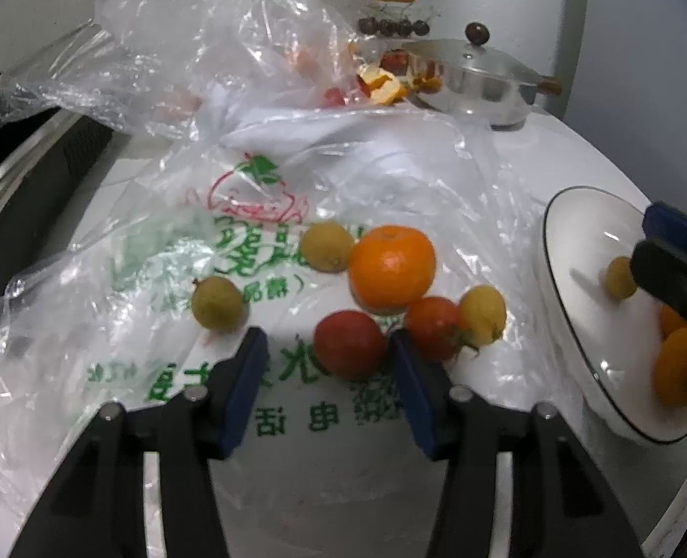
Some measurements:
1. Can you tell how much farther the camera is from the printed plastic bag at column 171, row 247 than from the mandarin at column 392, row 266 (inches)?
The printed plastic bag at column 171, row 247 is farther by 1.5 inches.
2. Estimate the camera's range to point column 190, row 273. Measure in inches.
Around 5.9 inches.
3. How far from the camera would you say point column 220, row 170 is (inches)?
About 5.8 inches from the camera.
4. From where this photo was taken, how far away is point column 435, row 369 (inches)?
Point column 435, row 369 sits about 3.6 inches away.
